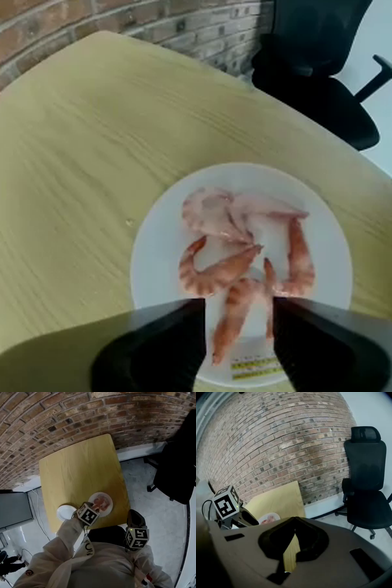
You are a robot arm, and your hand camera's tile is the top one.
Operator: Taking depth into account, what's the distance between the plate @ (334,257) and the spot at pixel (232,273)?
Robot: about 3.0 in
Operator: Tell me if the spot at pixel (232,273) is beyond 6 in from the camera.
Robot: no
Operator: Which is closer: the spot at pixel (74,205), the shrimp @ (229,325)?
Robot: the shrimp @ (229,325)
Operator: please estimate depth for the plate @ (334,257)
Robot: about 4.6 in
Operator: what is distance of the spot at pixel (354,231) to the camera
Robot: about 5.2 in
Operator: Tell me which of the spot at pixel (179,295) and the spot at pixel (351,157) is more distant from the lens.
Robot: the spot at pixel (351,157)
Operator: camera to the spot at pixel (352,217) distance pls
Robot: about 5.5 in
